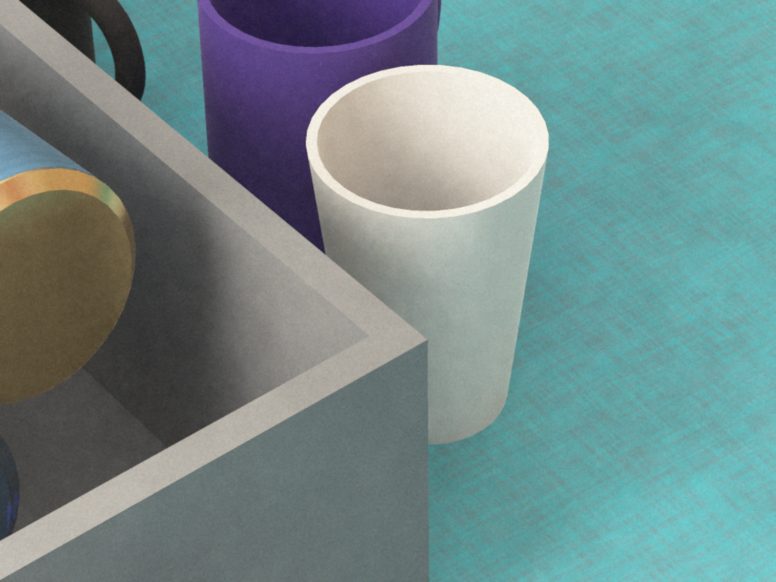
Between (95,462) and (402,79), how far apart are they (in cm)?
14.5

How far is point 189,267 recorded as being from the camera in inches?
31.63

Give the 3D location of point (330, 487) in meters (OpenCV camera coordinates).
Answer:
(-0.015, 0.050, 0.741)

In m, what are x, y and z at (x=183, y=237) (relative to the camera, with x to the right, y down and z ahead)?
(-0.056, -0.015, 0.798)

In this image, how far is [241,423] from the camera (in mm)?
713

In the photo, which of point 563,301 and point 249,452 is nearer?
point 249,452

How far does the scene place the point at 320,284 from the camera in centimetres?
75.0

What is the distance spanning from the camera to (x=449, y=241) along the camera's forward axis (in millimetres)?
810

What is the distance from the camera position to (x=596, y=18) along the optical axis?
40.61 inches

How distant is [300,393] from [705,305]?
234 millimetres

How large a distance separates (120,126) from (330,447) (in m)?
0.123

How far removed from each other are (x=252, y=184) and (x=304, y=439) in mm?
182

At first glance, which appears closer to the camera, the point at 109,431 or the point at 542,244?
the point at 109,431

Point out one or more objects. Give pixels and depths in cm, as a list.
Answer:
- cup (443, 254): 81.4 cm

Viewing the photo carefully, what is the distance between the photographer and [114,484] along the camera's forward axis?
69.8cm

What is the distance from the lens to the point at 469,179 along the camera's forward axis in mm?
870

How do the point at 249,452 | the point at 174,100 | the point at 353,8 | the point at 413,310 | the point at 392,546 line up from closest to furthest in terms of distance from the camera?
the point at 249,452 → the point at 392,546 → the point at 413,310 → the point at 353,8 → the point at 174,100

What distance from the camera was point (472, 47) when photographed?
102.0 cm
